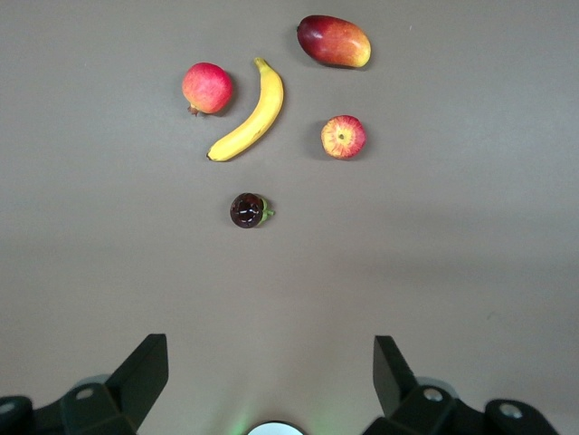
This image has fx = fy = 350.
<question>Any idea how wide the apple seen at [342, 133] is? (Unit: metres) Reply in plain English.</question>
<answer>Measured across, the apple seen at [342, 133] comes to 0.070 metres.</answer>
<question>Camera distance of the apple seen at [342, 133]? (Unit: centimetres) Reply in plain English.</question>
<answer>The apple seen at [342, 133] appears at a camera distance of 55.1 centimetres.</answer>
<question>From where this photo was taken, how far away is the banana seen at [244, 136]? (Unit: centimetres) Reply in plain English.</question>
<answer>The range from the camera to the banana seen at [244, 136] is 59.0 centimetres.</answer>
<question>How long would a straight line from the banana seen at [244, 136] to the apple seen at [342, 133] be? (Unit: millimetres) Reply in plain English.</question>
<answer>Going straight from the banana seen at [244, 136] to the apple seen at [342, 133] covers 164 millimetres.</answer>
